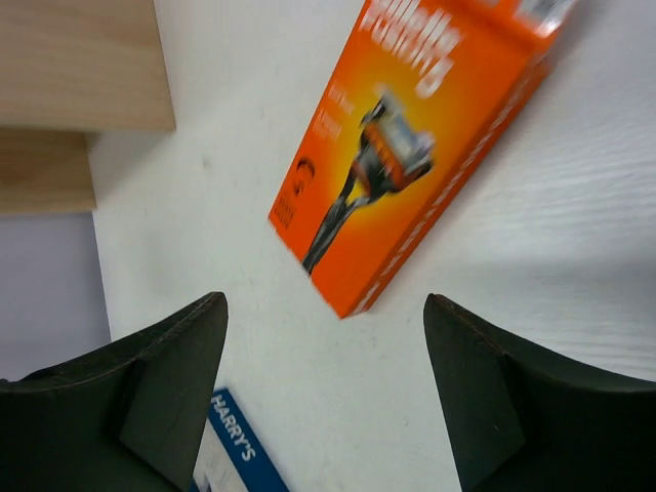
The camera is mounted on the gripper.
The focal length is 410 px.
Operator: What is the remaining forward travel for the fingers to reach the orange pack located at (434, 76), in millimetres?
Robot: About 101 mm
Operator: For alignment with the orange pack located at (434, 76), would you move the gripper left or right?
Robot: Right
